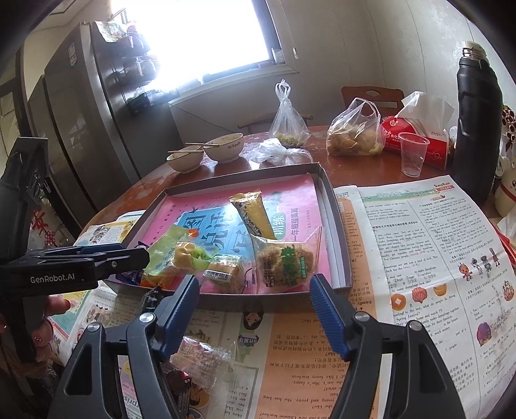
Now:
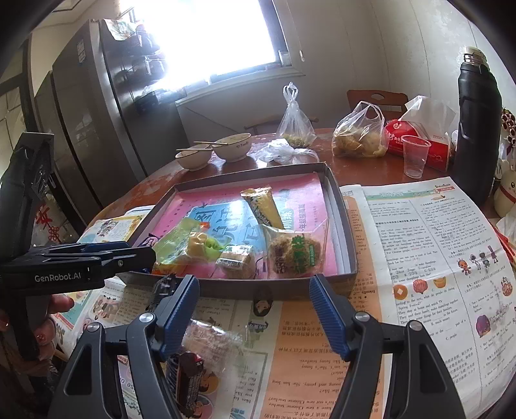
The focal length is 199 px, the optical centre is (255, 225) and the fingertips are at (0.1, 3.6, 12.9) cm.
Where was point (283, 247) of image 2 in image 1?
[272, 258]
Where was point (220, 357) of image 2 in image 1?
[208, 374]
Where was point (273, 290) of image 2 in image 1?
[264, 302]
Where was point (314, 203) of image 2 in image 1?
[308, 206]
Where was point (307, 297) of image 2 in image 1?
[300, 308]
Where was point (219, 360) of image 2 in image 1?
[207, 377]
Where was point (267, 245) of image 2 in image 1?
[255, 256]
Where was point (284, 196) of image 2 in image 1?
[276, 200]
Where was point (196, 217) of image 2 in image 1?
[185, 223]
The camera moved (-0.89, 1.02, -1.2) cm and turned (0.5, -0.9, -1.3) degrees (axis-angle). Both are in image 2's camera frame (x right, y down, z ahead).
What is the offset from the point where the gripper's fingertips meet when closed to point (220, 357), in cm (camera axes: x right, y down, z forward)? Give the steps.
In image 1: (208, 374)
Lens distortion: too large to triangulate
Estimated depth ≈ 12.6 cm
Right of the camera ≈ -2.7 cm
Down from the camera ≈ 10.1 cm
Offset = (right, down, depth) - fingertips = (-2.7, 10.1, 12.6) - (0.1, 3.6, 12.9) = (-2.8, 6.5, -0.3) cm
Between the fingers? no
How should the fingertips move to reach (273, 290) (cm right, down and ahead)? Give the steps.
In image 1: (264, 302)
Lens distortion: too large to triangulate
Estimated depth ≈ 17.2 cm
Right of the camera ≈ 1.6 cm
Down from the camera ≈ 5.9 cm
Offset = (right, down, depth) - fingertips = (1.6, 5.9, 17.2) - (0.1, 3.6, 12.9) = (1.5, 2.3, 4.3) cm
Between the fingers? no
